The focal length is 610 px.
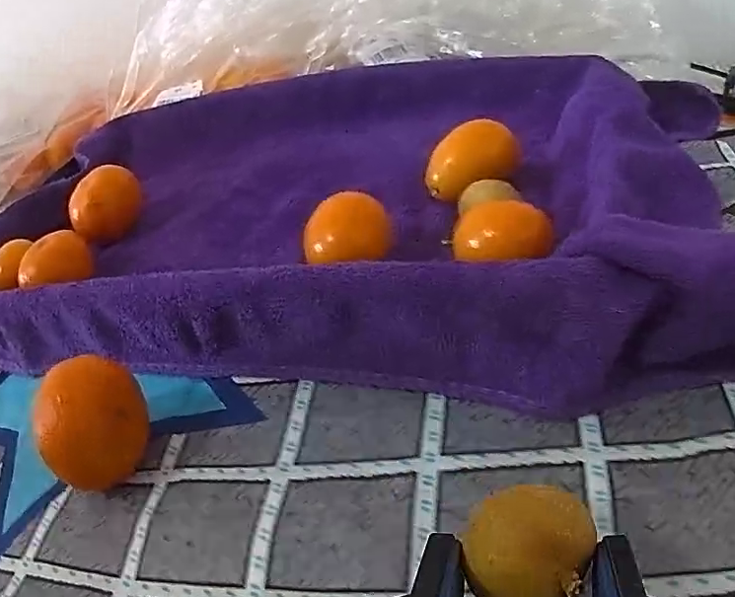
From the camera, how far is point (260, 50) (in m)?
0.444

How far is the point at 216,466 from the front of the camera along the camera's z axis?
0.174 m

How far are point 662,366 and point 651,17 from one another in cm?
31.6

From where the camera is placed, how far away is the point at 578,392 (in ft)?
0.494

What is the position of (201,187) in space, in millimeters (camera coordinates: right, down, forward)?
(-96, -63, 334)

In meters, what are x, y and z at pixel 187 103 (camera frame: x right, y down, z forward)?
(-0.125, -0.131, 0.383)

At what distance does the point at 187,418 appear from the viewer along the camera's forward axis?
195mm

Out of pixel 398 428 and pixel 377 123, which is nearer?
pixel 398 428

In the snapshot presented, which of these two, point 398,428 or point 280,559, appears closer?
point 280,559

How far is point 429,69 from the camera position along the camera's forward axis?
0.328m

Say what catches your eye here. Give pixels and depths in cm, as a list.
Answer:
- purple towel (277, 318): 18.1 cm
- small yellowish fruit (529, 548): 9.4 cm
- checked bedspread (715, 437): 13.4 cm

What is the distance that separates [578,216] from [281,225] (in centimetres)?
13.0

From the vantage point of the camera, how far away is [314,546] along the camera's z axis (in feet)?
0.470

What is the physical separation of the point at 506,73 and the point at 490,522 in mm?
272

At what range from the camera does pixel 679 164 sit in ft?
0.696

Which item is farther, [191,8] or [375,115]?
[191,8]

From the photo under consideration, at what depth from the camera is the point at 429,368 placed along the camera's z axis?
0.171m

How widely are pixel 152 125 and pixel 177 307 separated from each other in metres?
0.250
